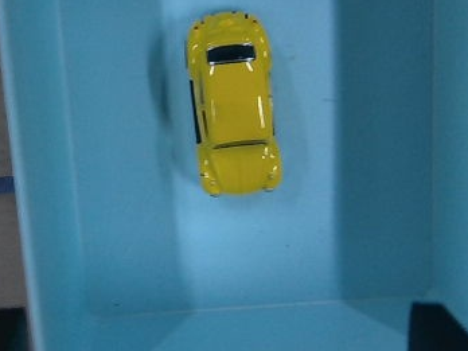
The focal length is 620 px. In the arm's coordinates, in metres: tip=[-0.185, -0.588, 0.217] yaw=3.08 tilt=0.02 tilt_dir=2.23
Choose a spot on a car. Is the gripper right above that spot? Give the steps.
Car: pixel (229, 61)
Where the gripper would land: (185, 153)
Offset right in the picture ≈ 0.023 m
Offset up in the picture ≈ 0.057 m
Picture right, in the arm's axes = (cos(yaw), sin(yaw)) = (cos(3.08), sin(3.08)) = (-0.998, 0.062)
Picture up, in the arm's axes = (-sin(yaw), cos(yaw)) = (-0.062, -0.998)
Move = offset right × picture right + offset up × picture up = 0.023 × (-0.998, 0.062) + 0.057 × (-0.062, -0.998) = (-0.026, -0.055) m
Goal = tip + move = (-0.185, -0.588) + (-0.026, -0.055) = (-0.211, -0.643) m
Length of the move = √((-0.026)² + (-0.055)²) = 0.061 m
Lined up (within 0.02 m)? 0.061 ≥ 0.02, so no
